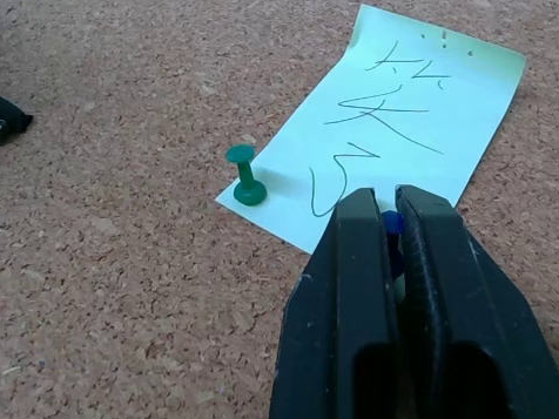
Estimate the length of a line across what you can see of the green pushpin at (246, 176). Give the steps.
Real span ≈ 1.5 cm
Edge pixels: (240, 145), (253, 206)
Apparent span = √((253 − 240)² + (206 − 145)²) = 62 px
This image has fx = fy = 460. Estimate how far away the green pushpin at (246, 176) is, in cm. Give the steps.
Depth = focal length × real span ÷ apparent span = 460 × 1.5 ÷ 62 = 11.1 cm
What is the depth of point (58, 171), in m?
0.121
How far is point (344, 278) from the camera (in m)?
0.067
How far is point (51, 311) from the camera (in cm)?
9.6
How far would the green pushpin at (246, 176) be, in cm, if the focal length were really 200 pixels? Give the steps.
Depth = focal length × real span ÷ apparent span = 200 × 1.5 ÷ 62 = 4.8 cm
